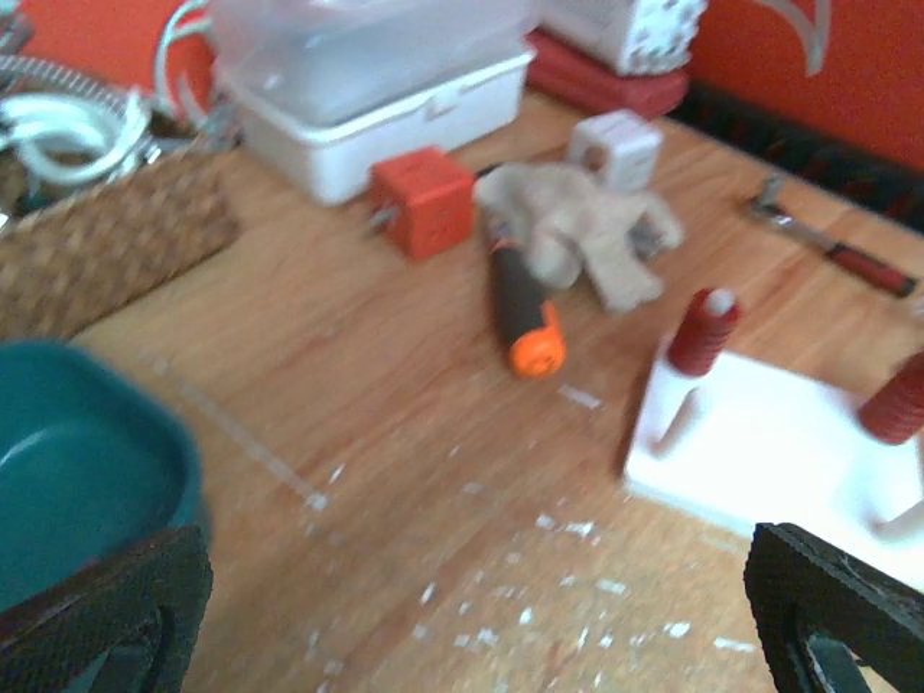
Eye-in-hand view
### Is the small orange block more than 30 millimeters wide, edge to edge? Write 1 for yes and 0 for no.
1

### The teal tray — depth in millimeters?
306

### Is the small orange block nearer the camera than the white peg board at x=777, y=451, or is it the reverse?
white peg board

